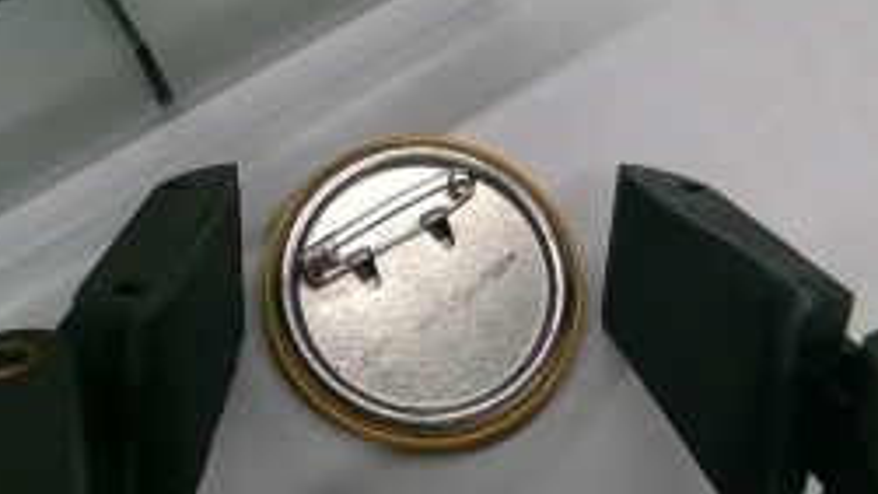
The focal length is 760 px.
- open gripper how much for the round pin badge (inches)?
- 1.7 inches
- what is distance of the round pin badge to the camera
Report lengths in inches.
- 4.2 inches
